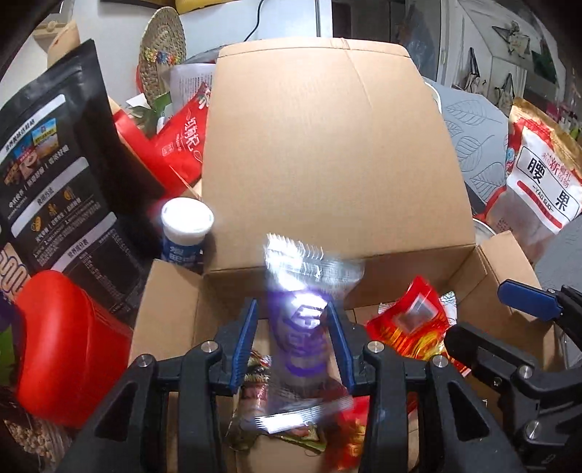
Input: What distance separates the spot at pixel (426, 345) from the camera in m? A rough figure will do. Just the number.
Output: 0.13
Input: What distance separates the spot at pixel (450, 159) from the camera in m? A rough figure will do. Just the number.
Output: 0.16
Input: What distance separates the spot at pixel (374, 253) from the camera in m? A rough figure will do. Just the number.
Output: 0.15
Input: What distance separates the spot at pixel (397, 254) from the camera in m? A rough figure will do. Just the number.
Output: 0.15
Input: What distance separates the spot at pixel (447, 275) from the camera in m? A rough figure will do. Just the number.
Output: 0.18
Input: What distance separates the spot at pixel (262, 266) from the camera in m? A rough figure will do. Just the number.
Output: 0.15
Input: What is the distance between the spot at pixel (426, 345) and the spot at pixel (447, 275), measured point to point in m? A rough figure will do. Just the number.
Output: 0.09
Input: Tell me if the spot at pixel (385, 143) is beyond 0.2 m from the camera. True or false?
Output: false
